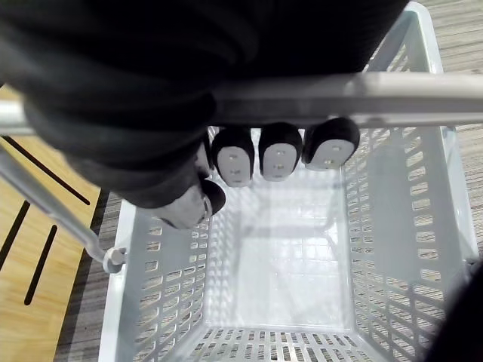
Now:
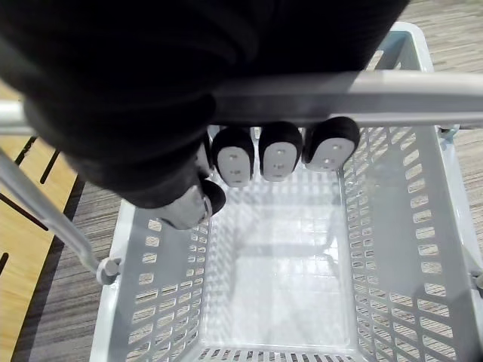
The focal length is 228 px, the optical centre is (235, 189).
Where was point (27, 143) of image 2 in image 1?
hidden
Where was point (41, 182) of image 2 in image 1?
hidden
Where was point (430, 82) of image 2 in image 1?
on the gripper
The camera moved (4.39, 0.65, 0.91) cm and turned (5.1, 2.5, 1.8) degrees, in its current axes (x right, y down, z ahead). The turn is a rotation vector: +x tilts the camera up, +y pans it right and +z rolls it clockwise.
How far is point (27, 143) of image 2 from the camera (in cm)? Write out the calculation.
Match in image 1: hidden, so can't triangulate
Depth ~ 58.7 cm
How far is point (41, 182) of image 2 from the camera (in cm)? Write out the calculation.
Match in image 1: hidden, so can't triangulate
Depth ~ 59.9 cm
